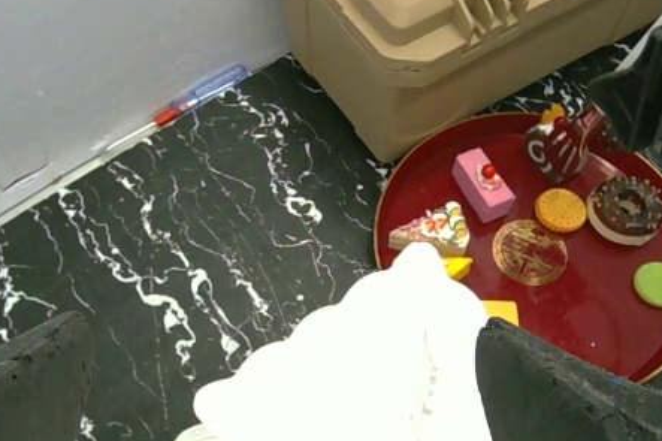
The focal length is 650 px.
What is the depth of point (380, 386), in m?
0.313
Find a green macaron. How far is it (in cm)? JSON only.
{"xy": [658, 283], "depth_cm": 59.5}
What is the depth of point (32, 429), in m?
0.116
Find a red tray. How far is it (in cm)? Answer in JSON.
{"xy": [596, 331], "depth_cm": 58.2}
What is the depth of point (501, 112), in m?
0.669
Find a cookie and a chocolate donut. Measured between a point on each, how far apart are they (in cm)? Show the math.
Cookie: pixel (561, 210), depth ≈ 62.8 cm
Chocolate donut: pixel (626, 207), depth ≈ 61.2 cm
Difference across the image ≈ 5.7 cm
Depth difference = 62.8 − 61.2 = 1.6 cm
Straight-line distance = √(difference across the image² + depth difference²) = √(5.7² + 1.6²) = 5.9 cm
